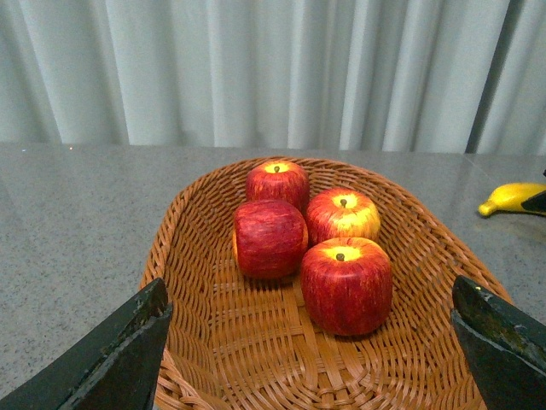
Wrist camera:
**left or right of the jaws: the basket at pixel (196, 283)**
left

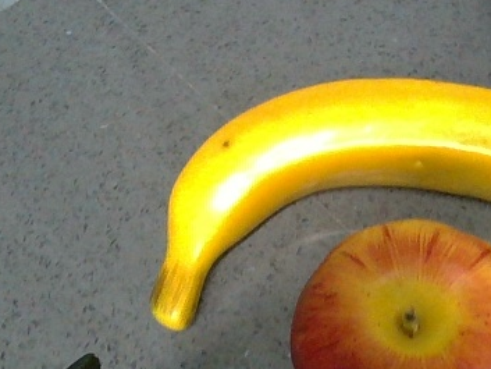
**left or right of the jaws: the loose apple**
right

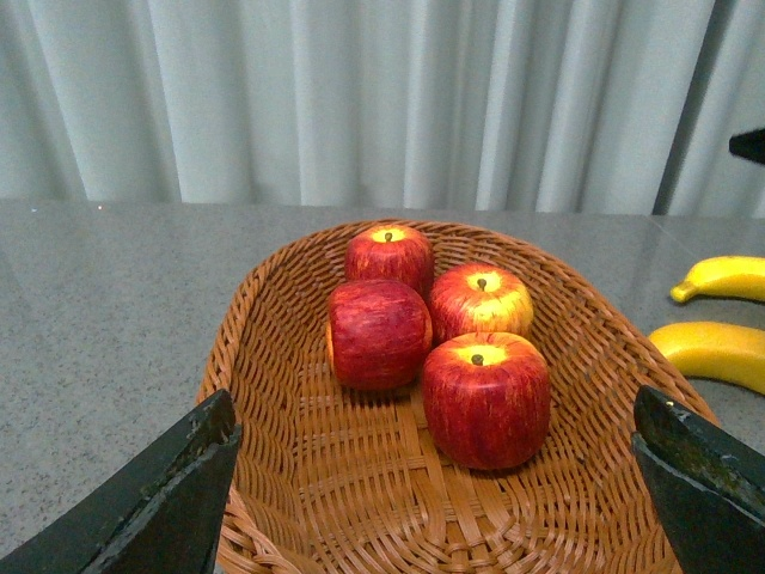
**left or right of the jaws: the apple basket at pixel (257, 359)**
left

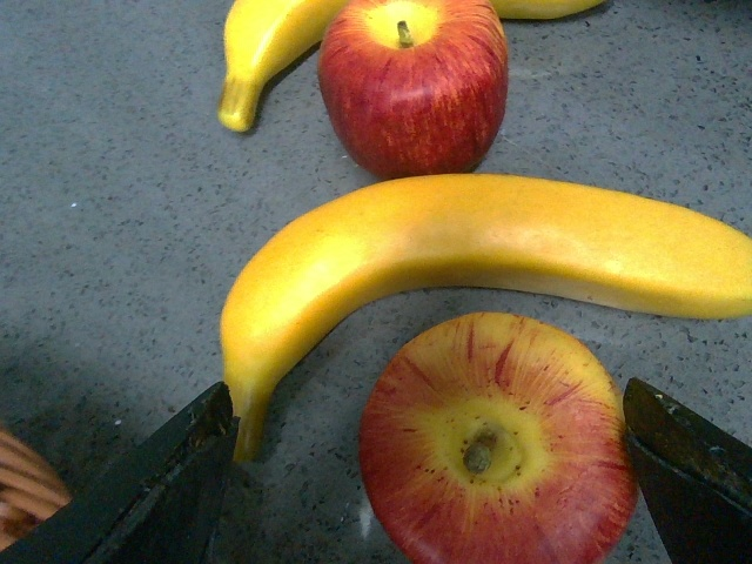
**left or right of the jaws: the red apple at pixel (501, 440)**
right

